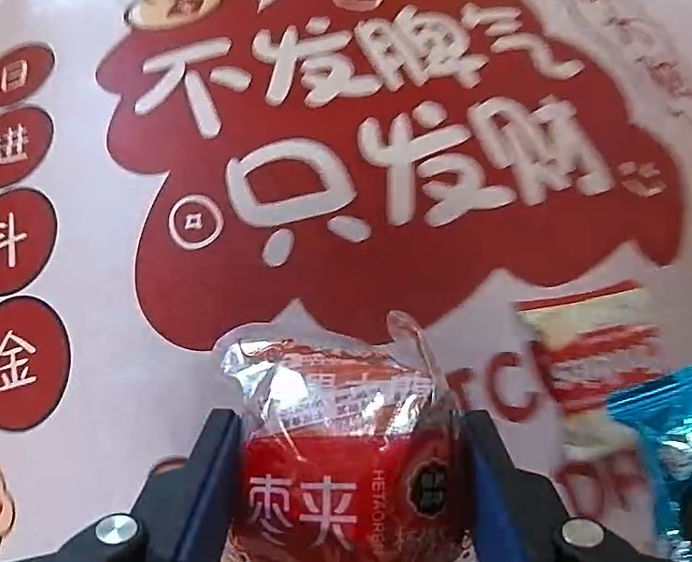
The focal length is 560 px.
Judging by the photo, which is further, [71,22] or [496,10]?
[496,10]

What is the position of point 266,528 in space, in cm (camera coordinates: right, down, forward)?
(-1.5, 4.7, 9.8)

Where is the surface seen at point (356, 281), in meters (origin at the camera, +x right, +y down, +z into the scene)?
(0.004, 0.000, 0.247)

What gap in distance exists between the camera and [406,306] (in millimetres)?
243

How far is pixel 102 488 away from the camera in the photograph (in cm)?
19.5

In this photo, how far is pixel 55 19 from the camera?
32.9 centimetres

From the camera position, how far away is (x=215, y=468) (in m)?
0.095

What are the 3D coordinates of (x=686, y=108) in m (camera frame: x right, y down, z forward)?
(0.244, -0.124, 0.334)

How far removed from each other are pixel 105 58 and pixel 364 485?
31.7 cm

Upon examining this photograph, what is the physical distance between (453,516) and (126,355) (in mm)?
166

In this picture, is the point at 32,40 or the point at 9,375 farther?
the point at 32,40

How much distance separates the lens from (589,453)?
0.709 feet

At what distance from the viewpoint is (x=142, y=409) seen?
0.696 feet

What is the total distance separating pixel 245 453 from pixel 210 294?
142 mm

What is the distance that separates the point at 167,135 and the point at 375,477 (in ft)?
0.782

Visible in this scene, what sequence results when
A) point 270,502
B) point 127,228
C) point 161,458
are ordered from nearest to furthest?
point 270,502 → point 161,458 → point 127,228

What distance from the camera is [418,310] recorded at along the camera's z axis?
24.3 centimetres

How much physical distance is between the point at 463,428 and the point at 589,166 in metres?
0.238

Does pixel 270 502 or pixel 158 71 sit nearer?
pixel 270 502

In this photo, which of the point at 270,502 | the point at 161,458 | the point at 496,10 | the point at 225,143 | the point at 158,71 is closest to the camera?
the point at 270,502

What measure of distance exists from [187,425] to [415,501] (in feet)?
0.454

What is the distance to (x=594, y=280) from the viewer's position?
0.846 ft

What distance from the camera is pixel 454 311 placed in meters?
0.244
